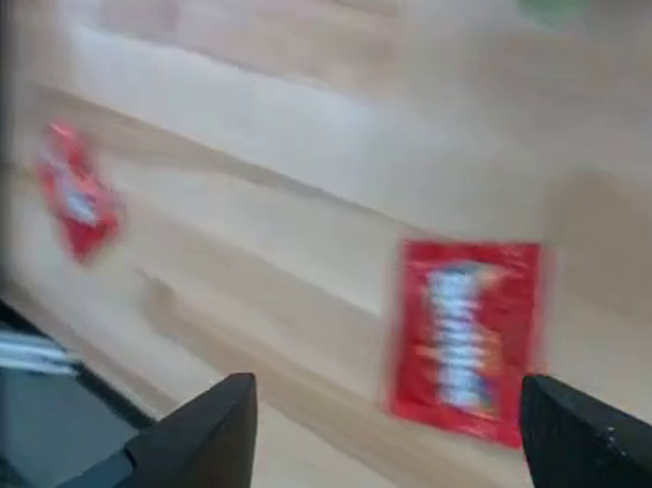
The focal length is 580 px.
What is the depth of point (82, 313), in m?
0.421
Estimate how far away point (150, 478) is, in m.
0.068
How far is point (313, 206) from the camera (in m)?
0.282
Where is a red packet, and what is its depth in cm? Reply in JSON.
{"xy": [471, 283], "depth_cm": 23.6}
